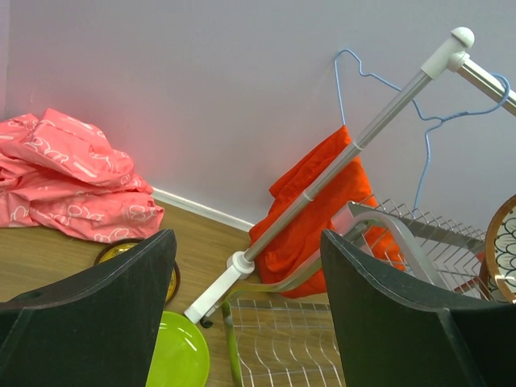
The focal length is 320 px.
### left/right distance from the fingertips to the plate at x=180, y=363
left 122 millimetres

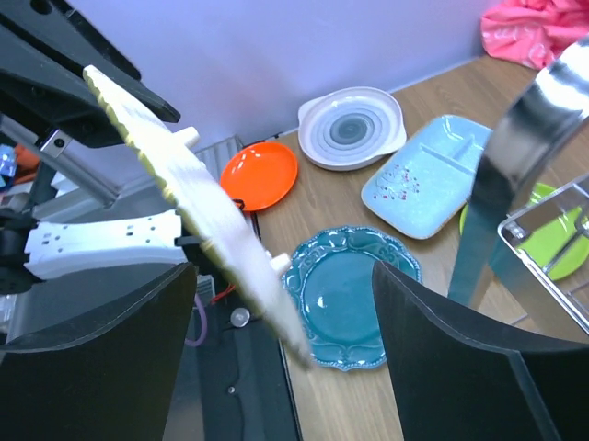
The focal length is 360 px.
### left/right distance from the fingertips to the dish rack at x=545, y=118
right 77 millimetres

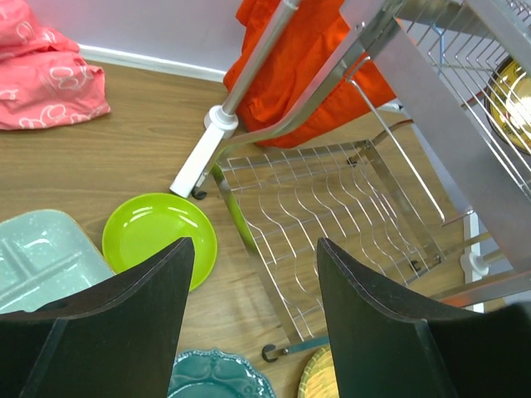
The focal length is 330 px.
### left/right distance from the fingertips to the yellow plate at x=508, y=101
right 298 millimetres

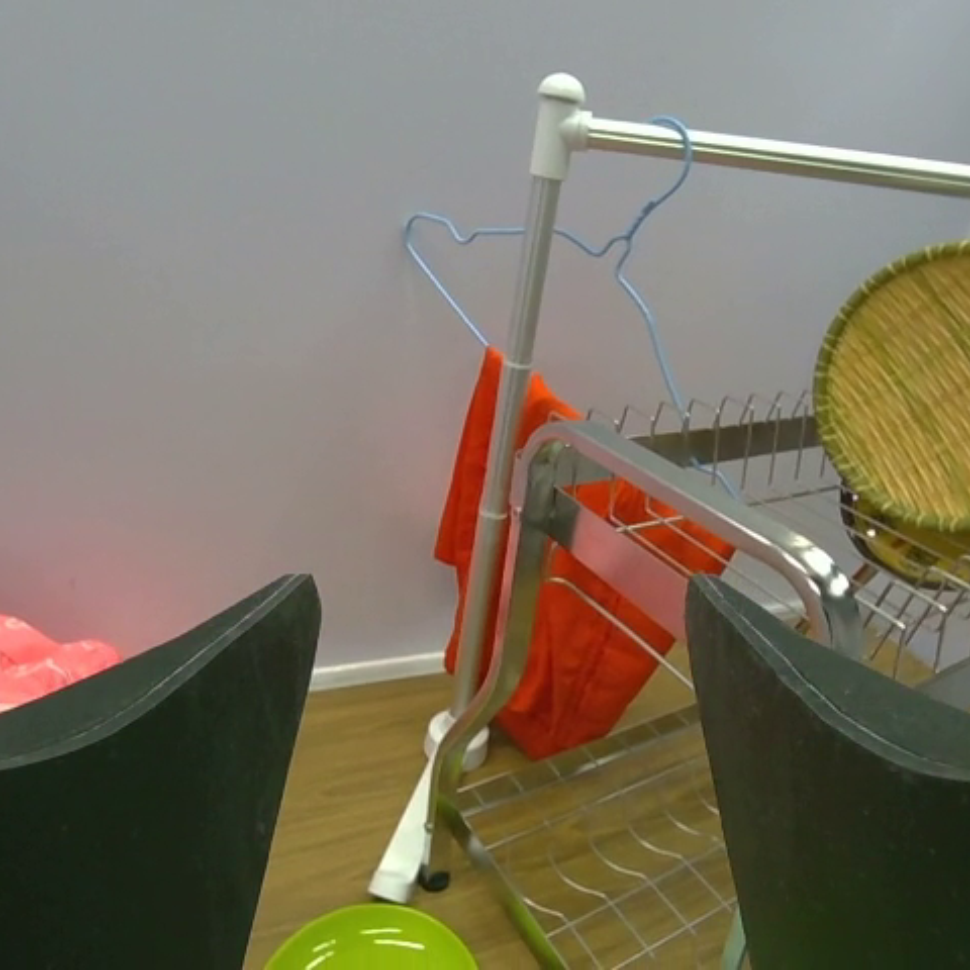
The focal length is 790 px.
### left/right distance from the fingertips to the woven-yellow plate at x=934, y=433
right 265 millimetres

